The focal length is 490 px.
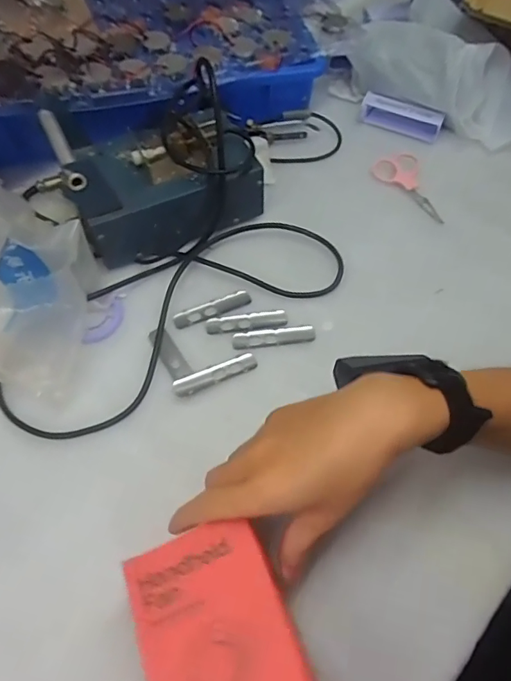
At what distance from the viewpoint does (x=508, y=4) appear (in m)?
0.615

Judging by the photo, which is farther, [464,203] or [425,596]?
[464,203]

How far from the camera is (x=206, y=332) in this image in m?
0.471

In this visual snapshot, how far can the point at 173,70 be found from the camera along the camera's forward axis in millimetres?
529

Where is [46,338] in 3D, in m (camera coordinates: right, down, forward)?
(-0.176, -0.002, 0.424)

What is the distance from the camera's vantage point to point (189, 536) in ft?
1.022

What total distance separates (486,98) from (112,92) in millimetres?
436

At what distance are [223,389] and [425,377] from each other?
0.185 meters

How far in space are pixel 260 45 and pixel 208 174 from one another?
7.92 inches

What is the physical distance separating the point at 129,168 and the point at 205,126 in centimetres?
8.4

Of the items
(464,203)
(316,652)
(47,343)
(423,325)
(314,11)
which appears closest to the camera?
(316,652)

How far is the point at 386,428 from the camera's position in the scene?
0.285 metres

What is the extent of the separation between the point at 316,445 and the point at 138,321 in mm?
254

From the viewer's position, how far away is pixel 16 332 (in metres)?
0.415

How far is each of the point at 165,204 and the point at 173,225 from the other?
1.09 inches

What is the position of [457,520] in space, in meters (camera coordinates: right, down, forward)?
(0.156, 0.139, 0.378)

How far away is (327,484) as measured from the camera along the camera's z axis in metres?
0.291

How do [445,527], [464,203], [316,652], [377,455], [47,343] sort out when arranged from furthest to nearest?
[464,203], [47,343], [445,527], [316,652], [377,455]

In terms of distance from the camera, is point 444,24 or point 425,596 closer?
point 425,596

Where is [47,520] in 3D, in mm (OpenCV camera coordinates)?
(-168, 146, 408)

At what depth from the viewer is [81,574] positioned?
15.36 inches

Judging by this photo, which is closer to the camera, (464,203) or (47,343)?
(47,343)

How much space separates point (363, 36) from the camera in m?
0.595
